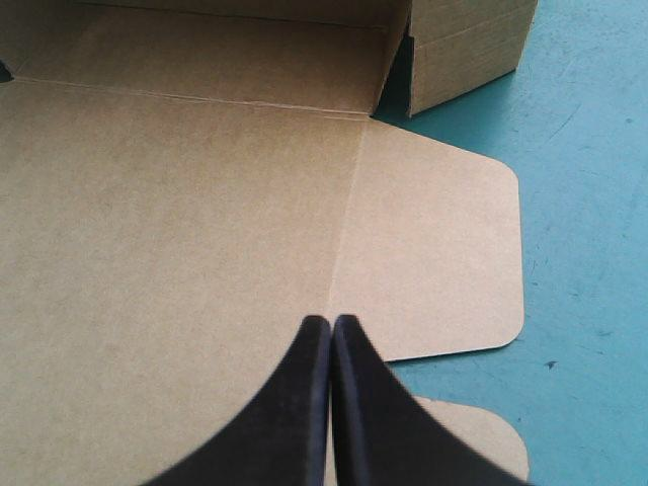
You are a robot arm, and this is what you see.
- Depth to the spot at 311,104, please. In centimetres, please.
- 35.3 centimetres
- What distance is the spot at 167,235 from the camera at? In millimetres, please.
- 294 millimetres
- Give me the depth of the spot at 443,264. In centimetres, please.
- 27.7 centimetres
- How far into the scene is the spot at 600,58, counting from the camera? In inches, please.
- 14.5 inches
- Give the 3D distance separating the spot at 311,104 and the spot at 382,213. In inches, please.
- 4.1 inches
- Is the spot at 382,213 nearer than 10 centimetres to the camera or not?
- nope
